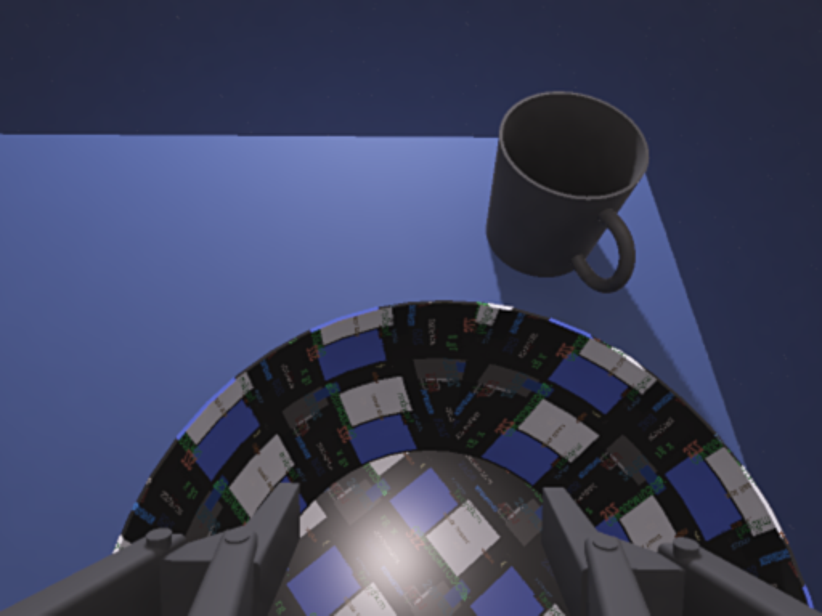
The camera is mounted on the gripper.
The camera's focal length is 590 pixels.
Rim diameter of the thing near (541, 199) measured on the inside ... 90 mm
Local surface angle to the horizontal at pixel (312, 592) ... 0 deg
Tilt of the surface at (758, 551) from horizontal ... 84 deg
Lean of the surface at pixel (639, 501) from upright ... 20 deg
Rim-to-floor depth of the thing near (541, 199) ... 90 mm
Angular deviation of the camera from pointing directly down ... 31 deg
